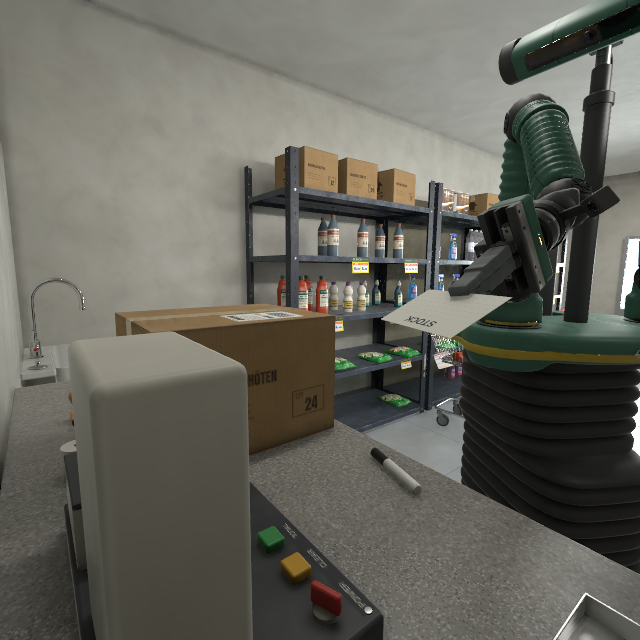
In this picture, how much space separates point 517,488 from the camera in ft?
2.911

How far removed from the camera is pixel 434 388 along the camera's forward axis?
148.36 inches

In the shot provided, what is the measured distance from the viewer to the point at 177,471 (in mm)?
218

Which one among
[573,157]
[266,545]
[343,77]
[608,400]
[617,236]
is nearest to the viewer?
[266,545]

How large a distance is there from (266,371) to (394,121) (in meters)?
3.553

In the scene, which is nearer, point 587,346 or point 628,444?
point 587,346

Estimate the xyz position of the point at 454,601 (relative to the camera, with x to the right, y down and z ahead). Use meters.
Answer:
(0.148, 0.309, 0.405)

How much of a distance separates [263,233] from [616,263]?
576.3 centimetres

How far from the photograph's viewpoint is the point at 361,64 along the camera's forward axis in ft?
8.580

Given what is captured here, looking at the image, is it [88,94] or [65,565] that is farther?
[88,94]

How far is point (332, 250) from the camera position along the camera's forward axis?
2578 millimetres

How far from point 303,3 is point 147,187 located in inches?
53.76

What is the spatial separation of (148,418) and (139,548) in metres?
0.076

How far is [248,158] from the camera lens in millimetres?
2681

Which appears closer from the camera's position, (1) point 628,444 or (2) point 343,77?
(1) point 628,444

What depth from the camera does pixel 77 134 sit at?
205.4cm

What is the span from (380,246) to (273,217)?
3.015 ft

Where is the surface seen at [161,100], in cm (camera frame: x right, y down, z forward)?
(-98.4, -136.2, 229.1)

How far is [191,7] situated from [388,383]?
10.984ft

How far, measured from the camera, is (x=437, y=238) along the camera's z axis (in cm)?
312.8

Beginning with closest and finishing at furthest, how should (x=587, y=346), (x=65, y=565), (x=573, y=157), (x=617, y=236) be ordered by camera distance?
(x=65, y=565) < (x=573, y=157) < (x=587, y=346) < (x=617, y=236)

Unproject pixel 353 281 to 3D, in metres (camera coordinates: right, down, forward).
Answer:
(0.313, -0.360, 3.450)

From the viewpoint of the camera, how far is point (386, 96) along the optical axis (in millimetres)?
3100
